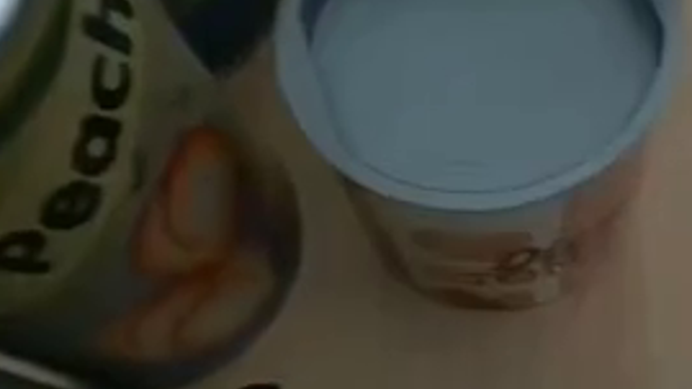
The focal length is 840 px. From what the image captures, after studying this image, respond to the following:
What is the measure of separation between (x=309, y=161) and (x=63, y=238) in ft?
0.27

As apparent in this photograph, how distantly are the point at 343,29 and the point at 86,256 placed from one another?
5.5 cm

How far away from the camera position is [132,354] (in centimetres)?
15.3

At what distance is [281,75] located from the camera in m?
0.14

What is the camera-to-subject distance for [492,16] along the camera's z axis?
0.460 ft

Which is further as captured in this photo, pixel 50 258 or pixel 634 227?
pixel 634 227

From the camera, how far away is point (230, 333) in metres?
0.17

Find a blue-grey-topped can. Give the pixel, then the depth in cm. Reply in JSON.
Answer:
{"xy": [479, 65], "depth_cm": 13.7}

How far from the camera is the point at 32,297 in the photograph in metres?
0.12

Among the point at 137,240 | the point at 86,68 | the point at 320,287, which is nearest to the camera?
the point at 86,68

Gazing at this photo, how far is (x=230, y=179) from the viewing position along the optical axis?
0.15 meters

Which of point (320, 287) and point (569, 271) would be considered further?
point (320, 287)

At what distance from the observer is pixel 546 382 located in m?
0.16

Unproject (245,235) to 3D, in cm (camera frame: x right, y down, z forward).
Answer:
(-1.8, 0.8, 16.0)

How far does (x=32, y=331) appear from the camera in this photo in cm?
13.3

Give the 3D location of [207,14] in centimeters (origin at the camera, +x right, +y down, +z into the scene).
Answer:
(-2.8, -3.8, 19.1)

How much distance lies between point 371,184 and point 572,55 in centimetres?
3.9
